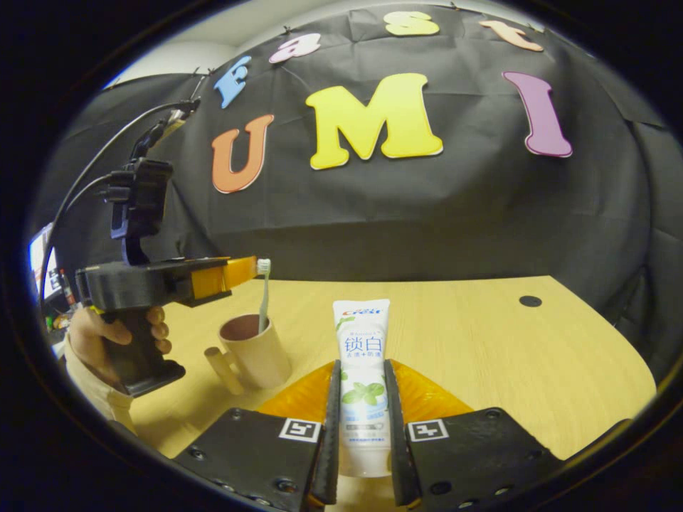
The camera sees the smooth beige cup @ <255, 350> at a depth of 0.24 m.
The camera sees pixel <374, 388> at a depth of 0.10 m.
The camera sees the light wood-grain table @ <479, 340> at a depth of 0.28 m.
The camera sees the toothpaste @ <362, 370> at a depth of 0.11 m.
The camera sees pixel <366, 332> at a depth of 0.14 m.
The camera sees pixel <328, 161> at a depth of 0.56 m.
